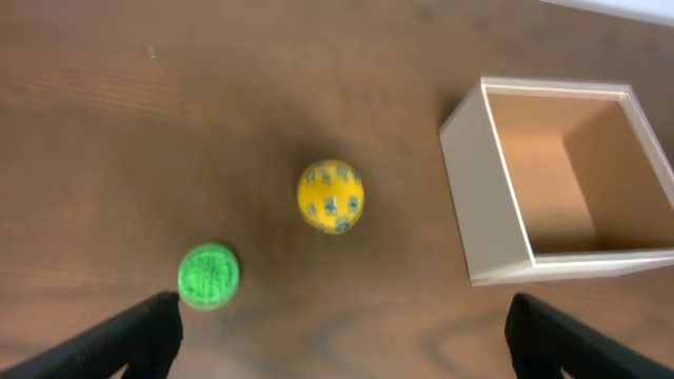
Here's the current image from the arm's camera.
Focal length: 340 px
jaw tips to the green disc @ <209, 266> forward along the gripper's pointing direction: 0.171 metres
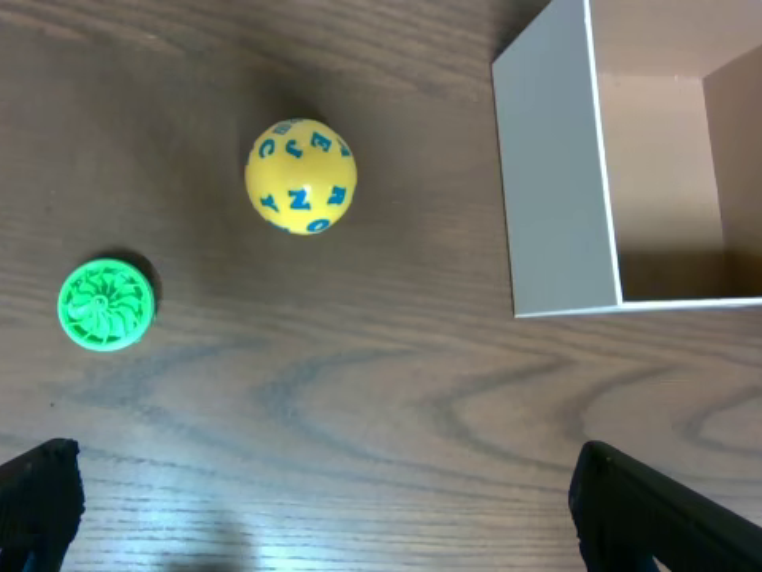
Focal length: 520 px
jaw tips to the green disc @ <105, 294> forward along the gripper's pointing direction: 0.185 metres
